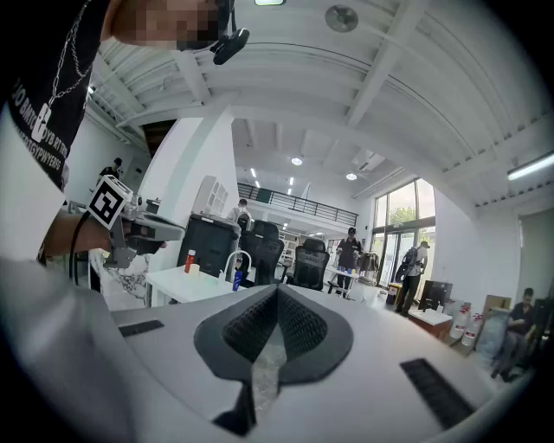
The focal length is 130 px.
Q1. Using depth, how far is the spot at (267, 168) from the spot at (228, 290)?
A1. The segment joining the spot at (267, 168) and the spot at (228, 290) has a length of 6.52 m.

Q2. Can you tell how far the spot at (228, 290) is from the camera?
A2. Seen from the camera, the spot at (228, 290) lies at a depth of 0.97 m.

Q3. Is the spot at (179, 176) nearer the camera than the spot at (369, 189), or is it the reverse?
A3. The nearer to the camera, of the spot at (179, 176) and the spot at (369, 189), is the spot at (179, 176).

